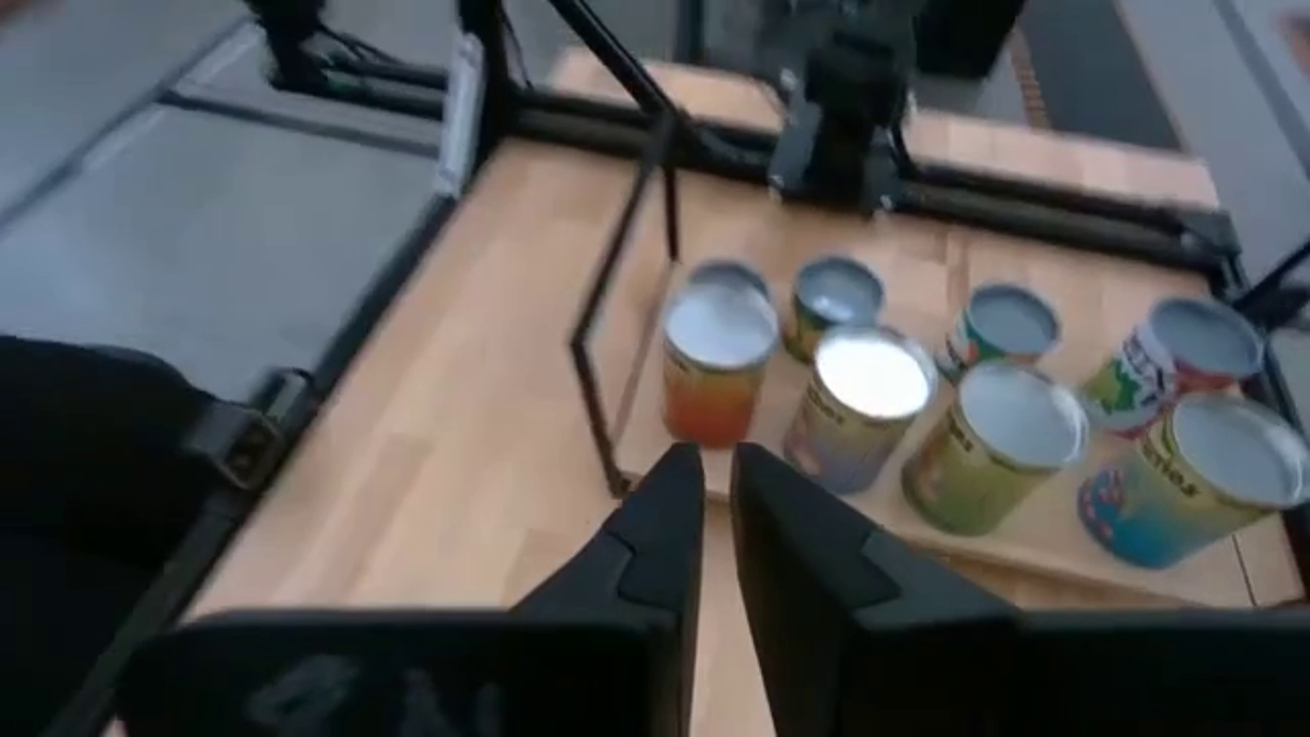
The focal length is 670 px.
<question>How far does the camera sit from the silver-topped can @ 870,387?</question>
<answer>37 cm</answer>
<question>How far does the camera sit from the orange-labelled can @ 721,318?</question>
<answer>39 cm</answer>
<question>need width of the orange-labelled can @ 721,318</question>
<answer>6 cm</answer>
